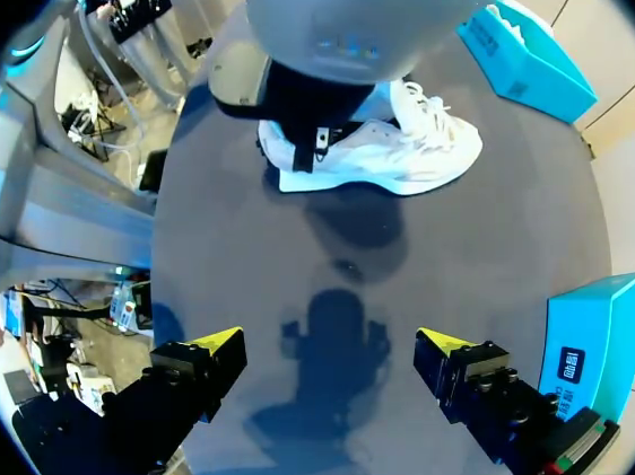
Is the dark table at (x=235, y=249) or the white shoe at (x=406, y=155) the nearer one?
the white shoe
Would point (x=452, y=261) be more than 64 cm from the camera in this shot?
nope
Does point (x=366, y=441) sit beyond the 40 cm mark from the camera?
nope
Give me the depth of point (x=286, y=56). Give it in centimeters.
8.2 cm
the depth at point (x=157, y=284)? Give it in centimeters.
30.8 cm
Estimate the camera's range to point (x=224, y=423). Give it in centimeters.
25.9 cm
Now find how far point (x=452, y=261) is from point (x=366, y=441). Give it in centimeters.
28.2 cm
